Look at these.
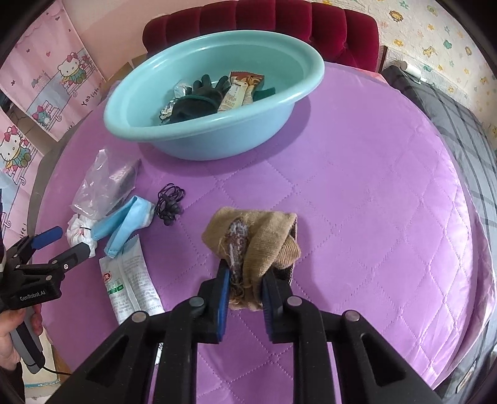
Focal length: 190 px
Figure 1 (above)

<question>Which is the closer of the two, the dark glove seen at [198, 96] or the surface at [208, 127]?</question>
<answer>The surface at [208, 127]</answer>
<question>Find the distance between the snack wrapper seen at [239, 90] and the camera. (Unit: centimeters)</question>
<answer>22.4 cm</answer>
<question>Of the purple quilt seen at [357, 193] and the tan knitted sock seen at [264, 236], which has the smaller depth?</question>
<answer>The tan knitted sock</answer>
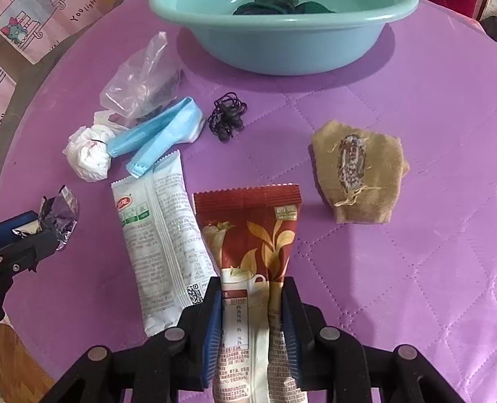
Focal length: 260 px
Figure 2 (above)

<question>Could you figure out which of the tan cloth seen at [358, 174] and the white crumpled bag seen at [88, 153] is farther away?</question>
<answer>The white crumpled bag</answer>
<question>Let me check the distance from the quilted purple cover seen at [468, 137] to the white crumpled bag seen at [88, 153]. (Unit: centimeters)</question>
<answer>35.6 cm</answer>
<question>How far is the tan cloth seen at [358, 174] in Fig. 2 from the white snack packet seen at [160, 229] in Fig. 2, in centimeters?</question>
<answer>14.8 cm</answer>
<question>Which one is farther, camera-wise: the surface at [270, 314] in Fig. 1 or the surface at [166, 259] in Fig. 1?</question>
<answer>The surface at [166, 259] in Fig. 1</answer>
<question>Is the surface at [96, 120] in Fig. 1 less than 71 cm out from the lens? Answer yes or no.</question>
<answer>Yes</answer>
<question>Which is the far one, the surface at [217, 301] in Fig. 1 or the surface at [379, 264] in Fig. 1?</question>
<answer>The surface at [379, 264] in Fig. 1</answer>
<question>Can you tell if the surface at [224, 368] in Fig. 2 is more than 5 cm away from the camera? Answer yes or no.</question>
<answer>Yes</answer>
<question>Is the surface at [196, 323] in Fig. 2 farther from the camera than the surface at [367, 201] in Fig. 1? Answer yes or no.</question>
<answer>No</answer>
